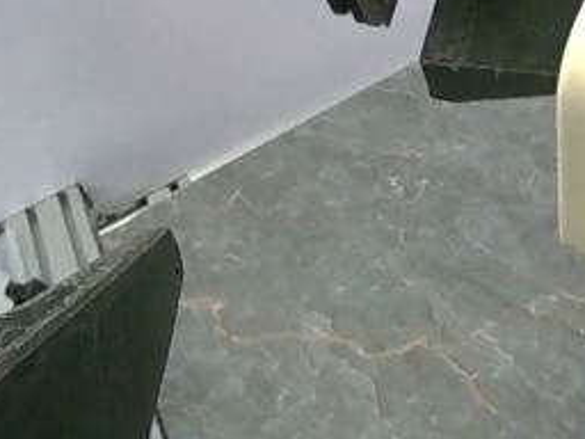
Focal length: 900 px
Input: Tell me the distance from the viewpoint to the spot at (391, 51). No need to be exact.
Output: 0.88 m
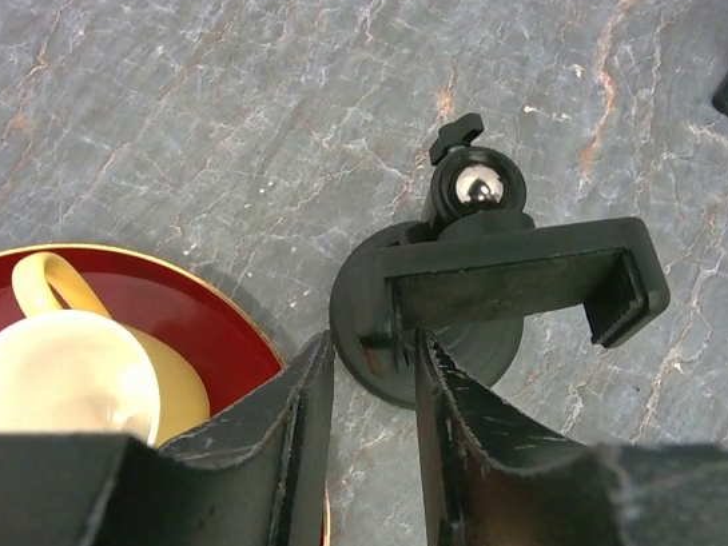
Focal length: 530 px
Input: Tell me the distance from the viewpoint to the spot at (593, 250). No need to be exact.
Output: 0.12 m
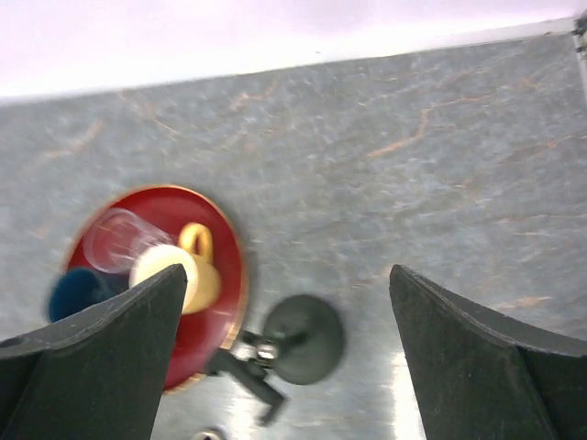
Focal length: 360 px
Input: Tell me the distance from the viewpoint to the spot at (314, 420). No need to be exact.
Output: 0.45 m
